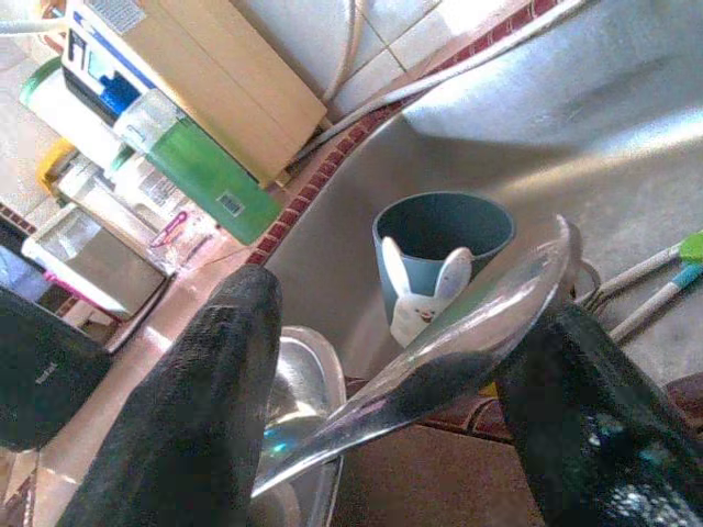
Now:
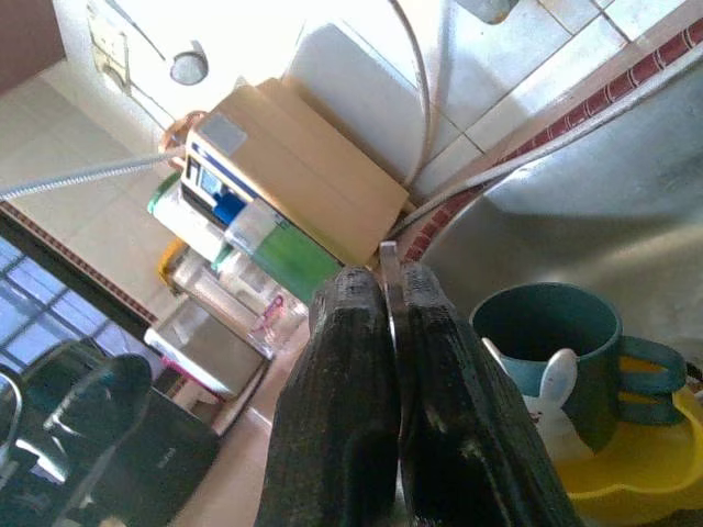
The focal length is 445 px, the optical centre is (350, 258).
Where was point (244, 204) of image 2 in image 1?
[139, 94]
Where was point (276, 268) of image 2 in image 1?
[176, 172]
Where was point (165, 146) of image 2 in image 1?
[40, 16]
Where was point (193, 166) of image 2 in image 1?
[77, 44]
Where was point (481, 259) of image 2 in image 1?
[393, 180]
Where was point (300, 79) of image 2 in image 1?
out of view
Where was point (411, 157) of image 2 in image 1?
[331, 68]
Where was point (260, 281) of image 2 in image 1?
[162, 194]
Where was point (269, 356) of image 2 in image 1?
[170, 273]
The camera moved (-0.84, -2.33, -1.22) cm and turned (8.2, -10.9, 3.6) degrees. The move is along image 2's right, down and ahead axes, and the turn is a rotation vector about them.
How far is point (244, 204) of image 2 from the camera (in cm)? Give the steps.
Same point in image 1: (139, 94)
Lens distortion: small
With the camera's turn undone = (139, 94) rotated by (-8.2, 10.9, -3.6) degrees = (234, 181)
Parallax in y = 181 - 204 = -23 px
Pixels from centre = 181 - 258 = -77 px
Depth = (focal length × move down - pixels from centre × move ahead) / parallax = (445 × (-2.33) - (-77) × (-1.22)) / (-23) = (-1036.85 - 93.94) / (-23) = -1130.79 / (-23) = 49.2 cm
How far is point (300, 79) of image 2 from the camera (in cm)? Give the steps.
Same point in image 1: out of view, so can't triangulate
Depth by eye ≈ 62.7 cm
